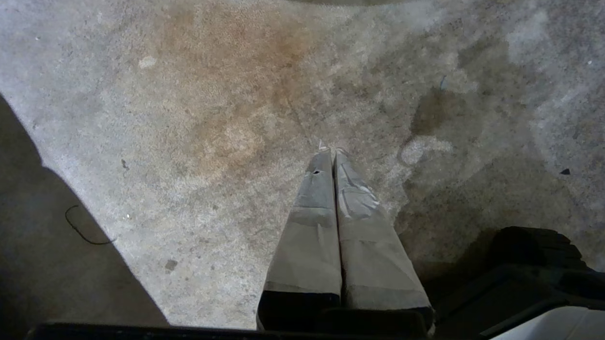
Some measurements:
The scene depth at the surface at <511, 279> is 33.4 centimetres.
The scene depth at the surface at <549, 174> is 49.7 centimetres.
The scene depth at the surface at <558, 295> is 29.3 centimetres.
The scene depth at the surface at <458, 42> is 46.6 centimetres.
